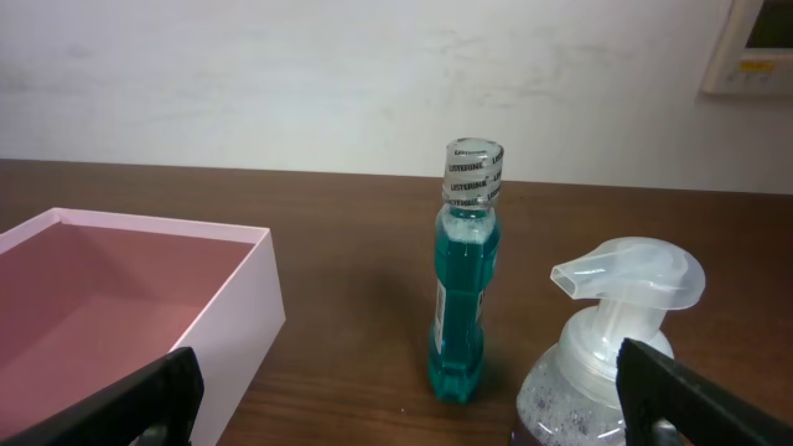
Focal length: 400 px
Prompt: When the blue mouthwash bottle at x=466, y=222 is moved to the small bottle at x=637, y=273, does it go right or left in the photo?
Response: right

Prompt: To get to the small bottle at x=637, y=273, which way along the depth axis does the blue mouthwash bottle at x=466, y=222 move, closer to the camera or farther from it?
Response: closer

